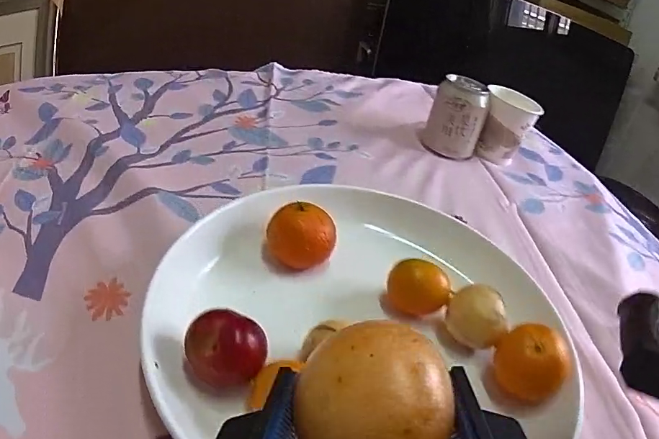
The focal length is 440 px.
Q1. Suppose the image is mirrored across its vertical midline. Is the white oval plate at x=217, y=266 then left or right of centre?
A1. right

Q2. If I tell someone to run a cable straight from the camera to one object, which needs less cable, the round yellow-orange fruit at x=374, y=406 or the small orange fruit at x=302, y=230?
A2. the round yellow-orange fruit

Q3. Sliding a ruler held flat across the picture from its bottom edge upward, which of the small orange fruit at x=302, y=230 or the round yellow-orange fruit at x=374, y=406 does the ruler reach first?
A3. the round yellow-orange fruit

